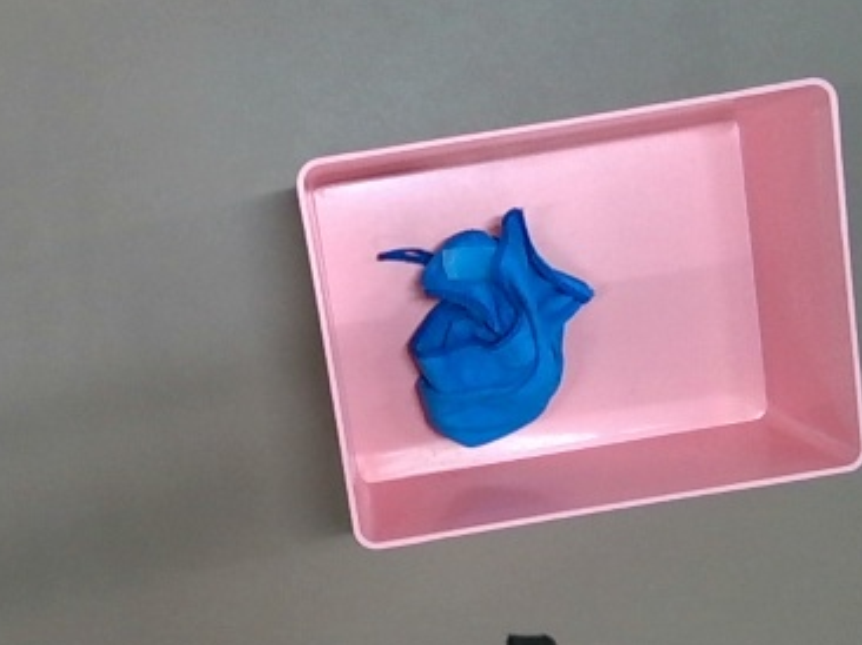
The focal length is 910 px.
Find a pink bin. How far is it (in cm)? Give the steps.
Location: (575, 504)
Endpoints: (326, 357), (852, 273)
Size in pixels = sqrt((852 - 326)**2 + (357 - 273)**2) = 533 px
Physical size ~ 33.3 cm
Depth = focal length * physical size / size in pixels = 910 * 33.3 / 533 = 56.9 cm
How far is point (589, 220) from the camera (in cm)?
63.3
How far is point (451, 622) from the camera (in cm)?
67.1
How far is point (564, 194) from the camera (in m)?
0.63
